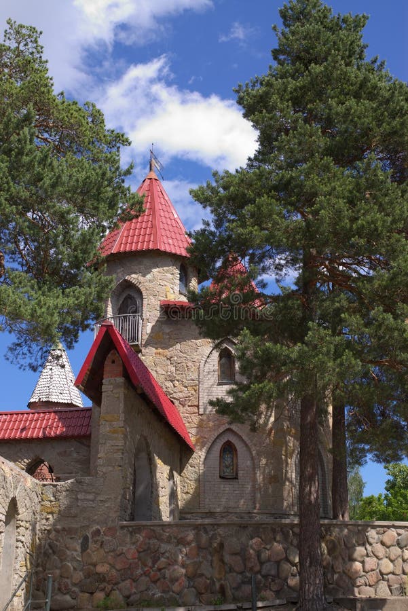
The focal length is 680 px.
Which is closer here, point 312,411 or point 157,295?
point 312,411

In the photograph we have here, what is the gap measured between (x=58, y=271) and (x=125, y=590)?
6.02 meters

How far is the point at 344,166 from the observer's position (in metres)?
13.7

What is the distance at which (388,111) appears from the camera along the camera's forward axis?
13188mm

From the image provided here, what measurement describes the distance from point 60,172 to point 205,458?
9.85 metres

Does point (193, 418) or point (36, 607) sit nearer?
point (36, 607)

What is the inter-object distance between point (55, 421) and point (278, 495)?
639cm

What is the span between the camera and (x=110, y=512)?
1267cm

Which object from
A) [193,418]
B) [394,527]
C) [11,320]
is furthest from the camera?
[193,418]

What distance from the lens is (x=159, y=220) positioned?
21609 mm

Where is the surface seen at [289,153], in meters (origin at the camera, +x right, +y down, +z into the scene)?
(1.64, -2.91, 13.04)

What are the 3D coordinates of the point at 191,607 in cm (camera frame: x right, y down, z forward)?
(-21, 522, 1173)

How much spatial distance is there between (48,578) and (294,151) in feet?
29.2

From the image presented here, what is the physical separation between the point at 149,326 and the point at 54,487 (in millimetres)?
7921

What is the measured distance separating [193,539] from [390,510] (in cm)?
2742

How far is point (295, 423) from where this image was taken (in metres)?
19.4

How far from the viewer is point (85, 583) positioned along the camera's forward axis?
12.2 metres

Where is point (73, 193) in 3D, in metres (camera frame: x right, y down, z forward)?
(-2.47, -2.13, 12.86)

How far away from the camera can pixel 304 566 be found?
11.7 m

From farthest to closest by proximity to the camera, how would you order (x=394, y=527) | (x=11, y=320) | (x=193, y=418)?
(x=193, y=418) > (x=394, y=527) > (x=11, y=320)

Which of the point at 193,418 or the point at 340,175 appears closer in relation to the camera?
the point at 340,175

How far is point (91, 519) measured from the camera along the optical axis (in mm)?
12695

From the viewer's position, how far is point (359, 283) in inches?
464
